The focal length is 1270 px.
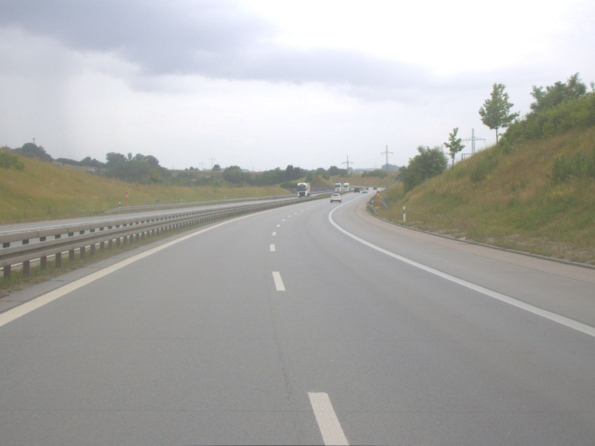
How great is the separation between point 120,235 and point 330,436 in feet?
93.9

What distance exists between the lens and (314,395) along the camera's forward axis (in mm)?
10051

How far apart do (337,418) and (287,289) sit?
42.3ft

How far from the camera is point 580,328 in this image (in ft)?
52.0

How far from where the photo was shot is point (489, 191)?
7857cm

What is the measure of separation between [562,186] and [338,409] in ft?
156

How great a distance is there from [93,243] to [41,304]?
13019 mm

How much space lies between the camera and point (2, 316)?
53.2 feet

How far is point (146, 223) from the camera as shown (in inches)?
1720

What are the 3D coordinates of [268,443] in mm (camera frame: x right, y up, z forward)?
(-183, -1389, 8061)

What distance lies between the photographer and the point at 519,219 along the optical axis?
54.0 metres

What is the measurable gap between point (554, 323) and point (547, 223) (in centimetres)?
3220

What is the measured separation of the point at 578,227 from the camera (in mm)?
42753

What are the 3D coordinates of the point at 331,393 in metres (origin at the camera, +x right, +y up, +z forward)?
(0.28, -1.35, 10.20)

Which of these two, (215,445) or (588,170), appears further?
(588,170)

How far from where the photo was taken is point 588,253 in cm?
3507

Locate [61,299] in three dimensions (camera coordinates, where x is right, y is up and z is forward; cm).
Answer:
(-352, -114, 1894)

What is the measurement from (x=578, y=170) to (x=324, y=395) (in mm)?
48002

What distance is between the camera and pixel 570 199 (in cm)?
5106
